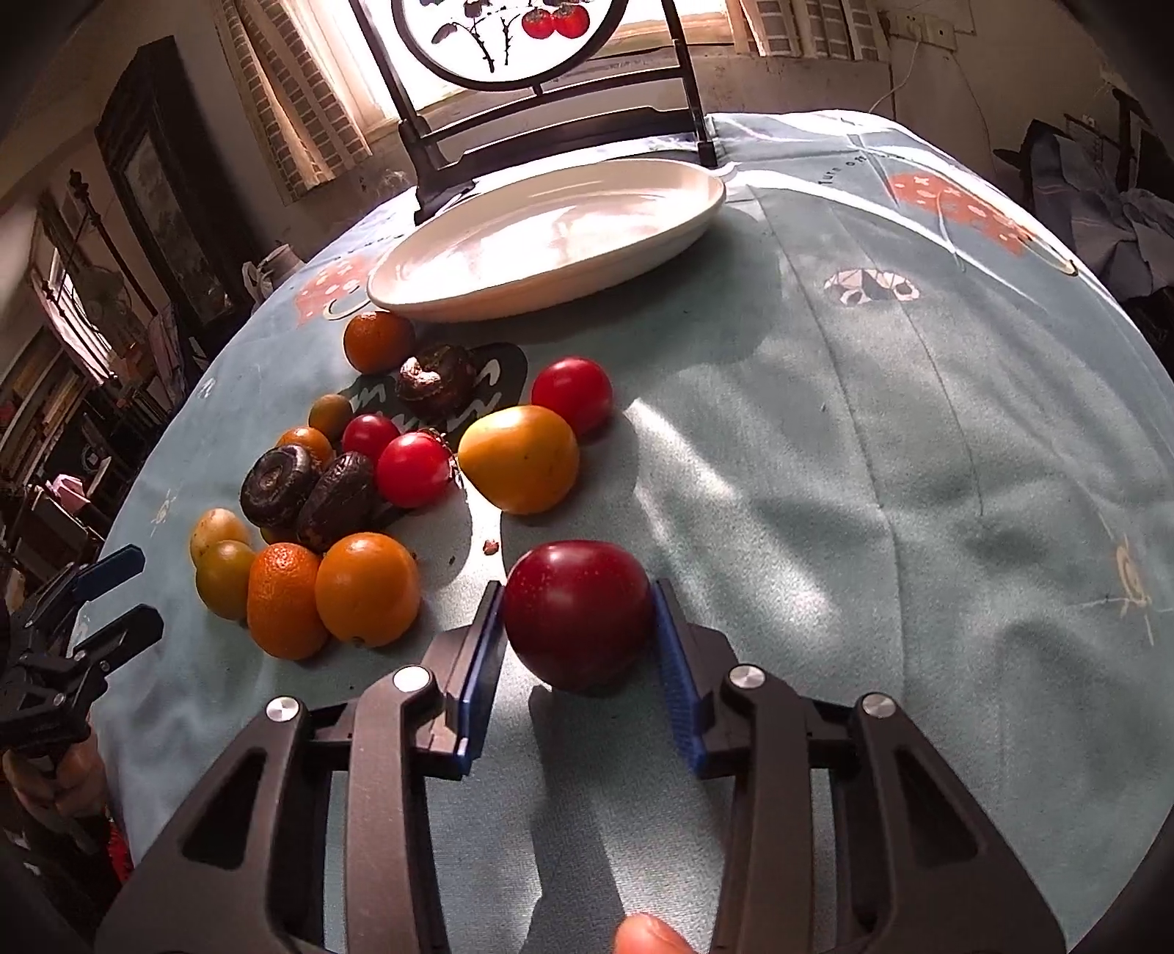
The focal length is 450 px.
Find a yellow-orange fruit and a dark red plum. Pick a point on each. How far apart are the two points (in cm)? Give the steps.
Yellow-orange fruit: at (519, 458), depth ≈ 14.2 cm
Dark red plum: at (579, 613), depth ≈ 10.0 cm
Difference in the image plane ≈ 4.2 cm
Depth difference = 14.2 - 10.0 = 4.2 cm
Straight-line distance = √(difference in the image plane² + depth difference²) = √(4.2² + 4.2²) = 5.9 cm
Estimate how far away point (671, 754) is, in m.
0.098
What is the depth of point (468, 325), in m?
0.261
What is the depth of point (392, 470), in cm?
16.9
